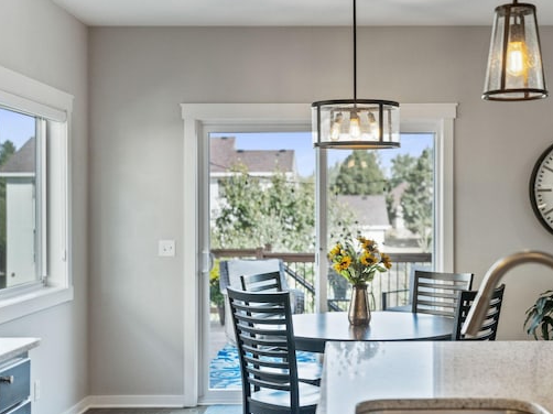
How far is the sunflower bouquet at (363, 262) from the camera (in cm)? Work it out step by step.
Opposite edges: (336, 242), (372, 280)
Actual size ≈ 28.4 cm
Size in the image = √((372 − 336)² + (280 − 242)²) = 52 px
Focal length ≈ 740 px
Depth = focal length × actual size ÷ size in the image = 740 × 28.4 ÷ 52 = 404.2 cm
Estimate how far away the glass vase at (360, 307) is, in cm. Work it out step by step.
Opposite edges: (360, 283), (360, 326)
Actual size ≈ 23.8 cm
Size in the image = 326 − 283 = 43 px
Depth = focal length × actual size ÷ size in the image = 740 × 23.8 ÷ 43 = 409.6 cm
